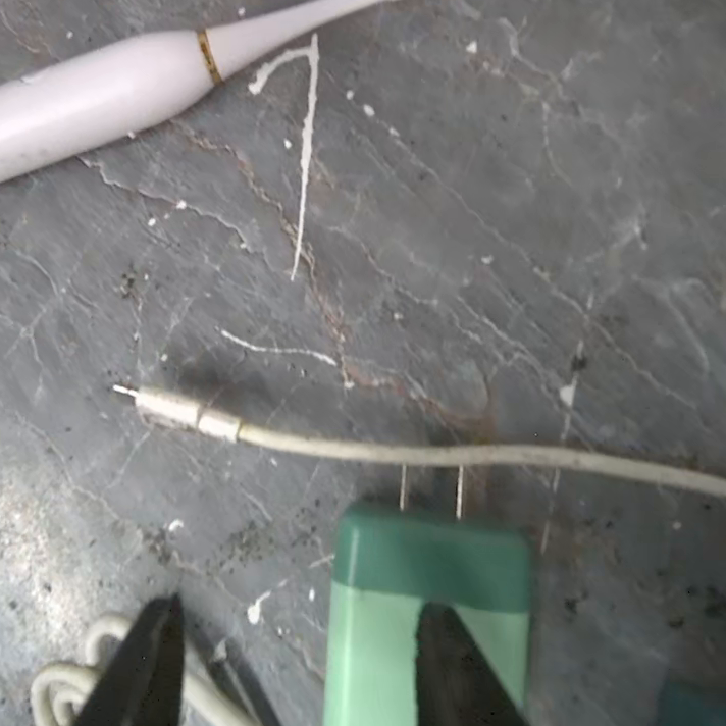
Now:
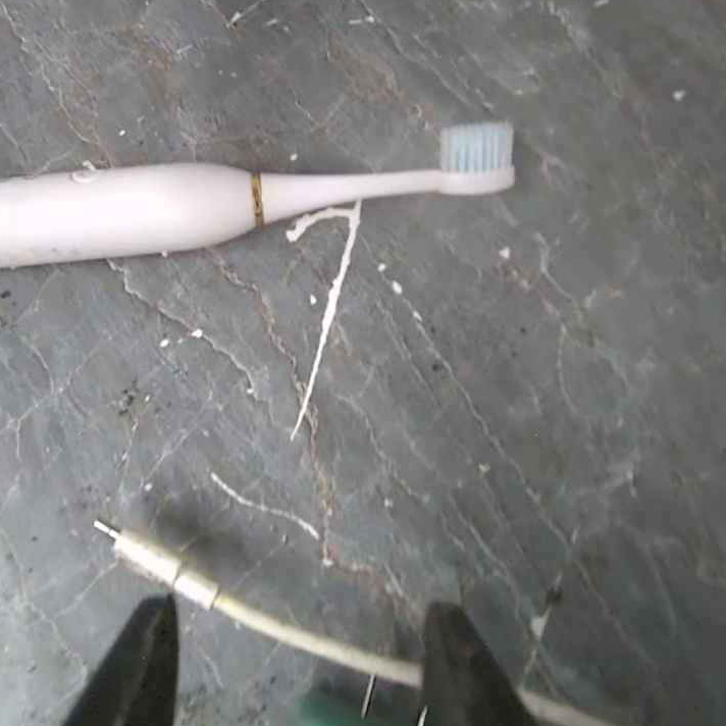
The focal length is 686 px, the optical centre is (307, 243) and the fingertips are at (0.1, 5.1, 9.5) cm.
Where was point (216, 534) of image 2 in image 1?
[237, 384]
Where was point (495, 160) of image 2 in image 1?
out of view
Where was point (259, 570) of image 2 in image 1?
[285, 407]
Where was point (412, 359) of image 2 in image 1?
[396, 175]
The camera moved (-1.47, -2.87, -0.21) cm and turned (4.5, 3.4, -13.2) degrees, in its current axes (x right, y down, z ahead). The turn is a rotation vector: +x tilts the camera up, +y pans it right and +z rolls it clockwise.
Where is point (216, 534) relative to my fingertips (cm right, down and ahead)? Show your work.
Same point in image 1: (237, 384)
Lens distortion: small, but non-square pixels can throw off triangulation
Depth by eye: about 18.1 cm
Right of the camera: about -2.4 cm
Down from the camera: about 7.2 cm
From the fingertips = (right, down, depth) - fingertips = (-2.4, 7.2, 18.1) - (0.1, 5.1, 9.5) = (-2.5, 2.1, 8.6) cm
Would the fingertips close on that exact spot? no
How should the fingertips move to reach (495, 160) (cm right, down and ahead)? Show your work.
Same point in image 1: out of view, so can't triangulate
Depth by eye: about 19.6 cm
Right of the camera: about 5.4 cm
Down from the camera: about -2.2 cm
From the fingertips = (right, down, depth) - fingertips = (5.4, -2.2, 19.6) - (0.1, 5.1, 9.5) = (5.3, -7.3, 10.1) cm
Would the fingertips close on that exact spot? no
